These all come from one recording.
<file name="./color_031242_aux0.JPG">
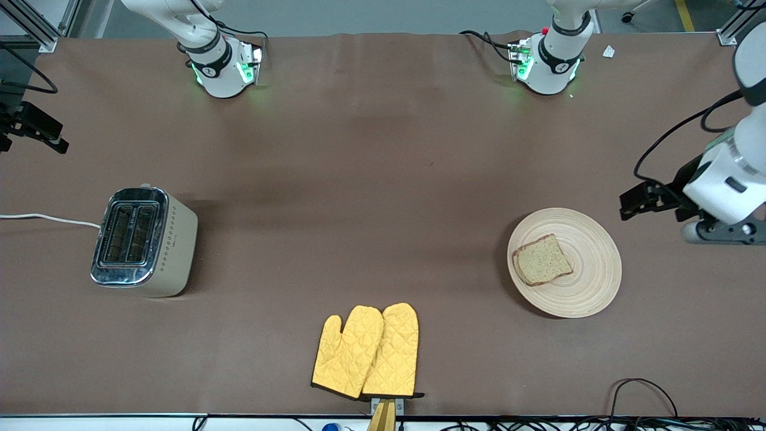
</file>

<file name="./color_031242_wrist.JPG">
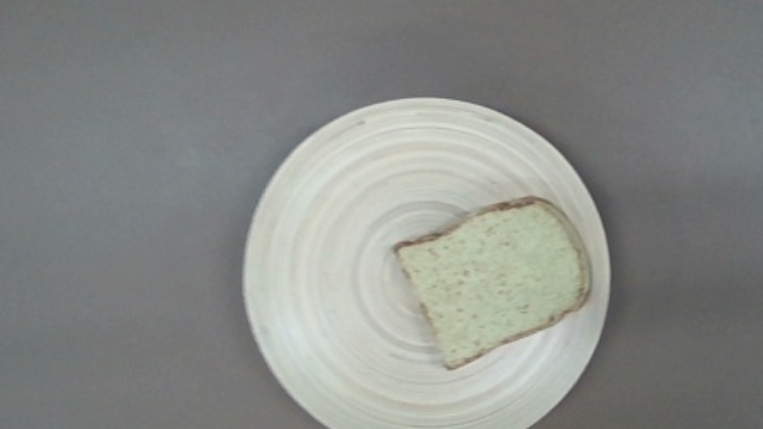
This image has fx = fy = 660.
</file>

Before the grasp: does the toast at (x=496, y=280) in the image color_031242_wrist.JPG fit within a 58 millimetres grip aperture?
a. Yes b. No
b. No
